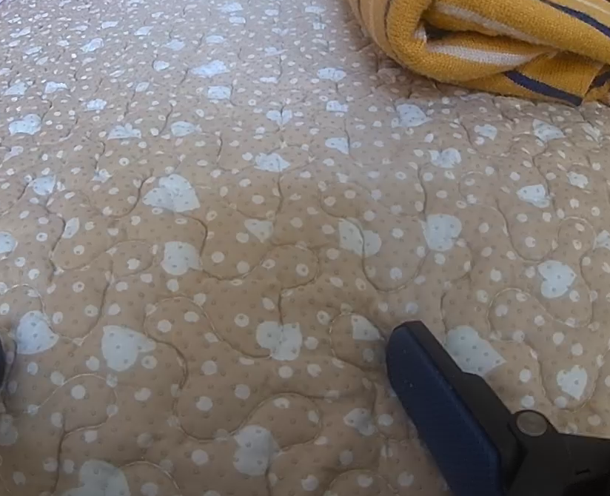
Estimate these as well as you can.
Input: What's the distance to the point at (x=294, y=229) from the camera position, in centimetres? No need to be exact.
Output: 13
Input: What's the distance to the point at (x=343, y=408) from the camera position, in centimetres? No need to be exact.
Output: 10
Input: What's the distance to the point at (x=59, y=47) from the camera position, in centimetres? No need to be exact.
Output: 24
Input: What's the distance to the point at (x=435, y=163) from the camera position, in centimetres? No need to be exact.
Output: 15
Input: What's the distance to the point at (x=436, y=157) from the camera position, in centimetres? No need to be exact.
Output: 15
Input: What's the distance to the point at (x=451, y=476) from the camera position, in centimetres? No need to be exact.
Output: 8
